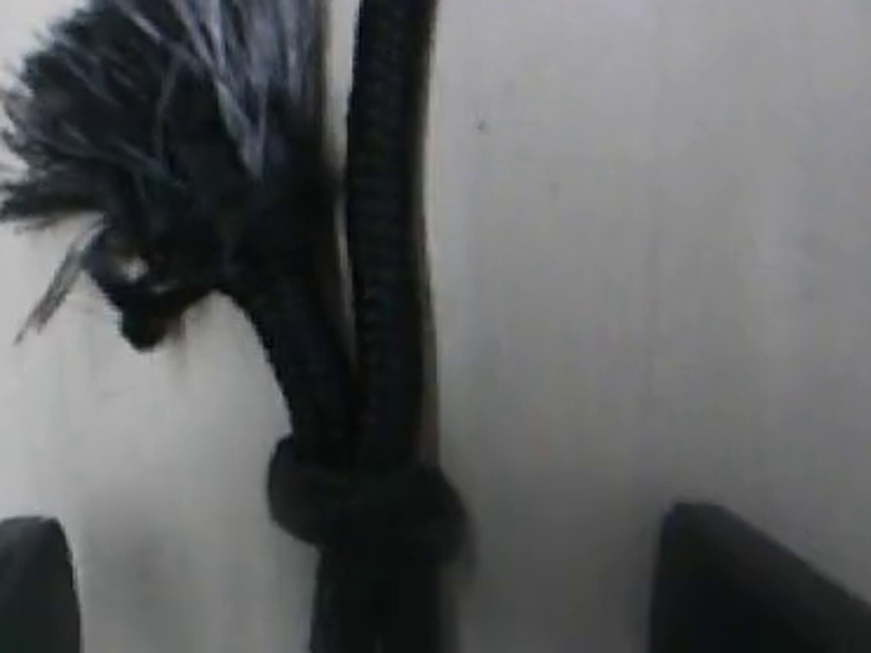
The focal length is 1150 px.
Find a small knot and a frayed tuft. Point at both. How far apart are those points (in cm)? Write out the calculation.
Small knot: at (362, 499), depth ≈ 12.1 cm
Frayed tuft: at (167, 109), depth ≈ 11.5 cm
Gap across the image ≈ 4.4 cm
Depth gap = 12.1 - 11.5 = 0.6 cm
Distance = √(gap across the image² + depth gap²) = √(4.4² + 0.6²) = 4.4 cm
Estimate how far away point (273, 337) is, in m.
0.12
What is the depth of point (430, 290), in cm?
12.6
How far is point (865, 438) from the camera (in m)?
0.12
